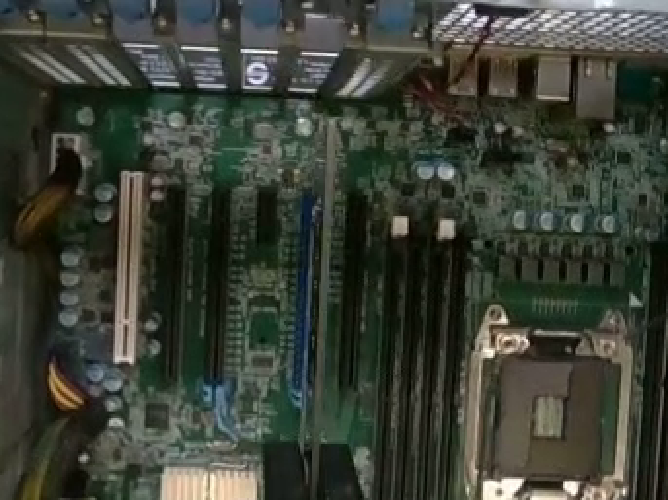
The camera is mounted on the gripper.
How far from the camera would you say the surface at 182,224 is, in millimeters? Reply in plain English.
The photo places the surface at 182,224 at a depth of 341 millimetres.

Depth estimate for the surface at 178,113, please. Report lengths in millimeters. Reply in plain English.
From the viewpoint of this photo, the surface at 178,113 is 345 millimetres away.

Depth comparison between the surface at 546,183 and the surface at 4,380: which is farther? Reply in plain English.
Looking at the surface at 546,183 and the surface at 4,380, the one further back is the surface at 546,183.

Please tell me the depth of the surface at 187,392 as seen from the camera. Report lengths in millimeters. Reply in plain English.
The photo places the surface at 187,392 at a depth of 354 millimetres.

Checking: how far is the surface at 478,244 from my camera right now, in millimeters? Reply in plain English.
The camera is separated from the surface at 478,244 by 364 millimetres.

